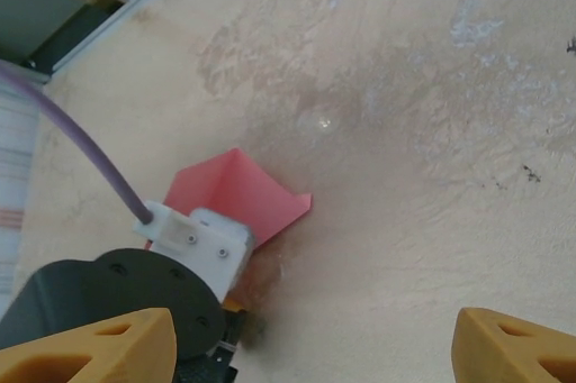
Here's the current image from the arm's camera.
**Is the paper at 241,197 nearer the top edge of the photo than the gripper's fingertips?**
yes

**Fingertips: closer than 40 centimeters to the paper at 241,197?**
yes

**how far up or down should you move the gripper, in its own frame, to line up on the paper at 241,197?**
11.0 centimeters down

